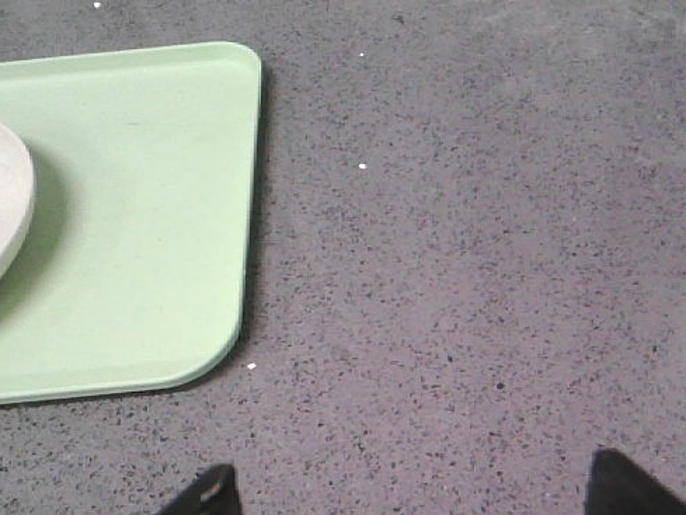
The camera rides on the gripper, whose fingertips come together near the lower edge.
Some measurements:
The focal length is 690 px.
Sideways distance, fingertips to the tray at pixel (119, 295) in millimeters?
Answer: 154 millimeters to the left
How far ahead of your fingertips is the tray, counting only the way the gripper faces in millimeters?
Answer: 240 millimeters
